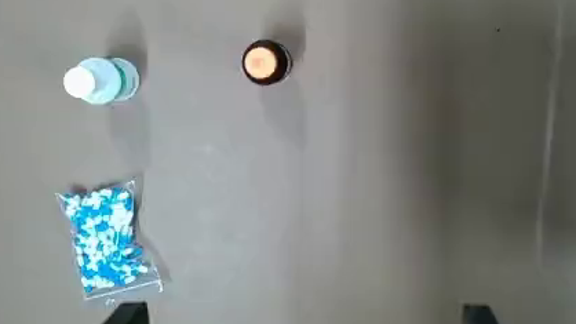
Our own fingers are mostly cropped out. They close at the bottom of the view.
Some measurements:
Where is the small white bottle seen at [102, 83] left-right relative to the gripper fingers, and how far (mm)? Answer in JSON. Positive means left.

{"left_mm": 223}

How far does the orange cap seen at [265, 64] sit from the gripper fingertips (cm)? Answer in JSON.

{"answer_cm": 36.5}

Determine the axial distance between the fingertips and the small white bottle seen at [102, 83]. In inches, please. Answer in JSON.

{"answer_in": 14.3}

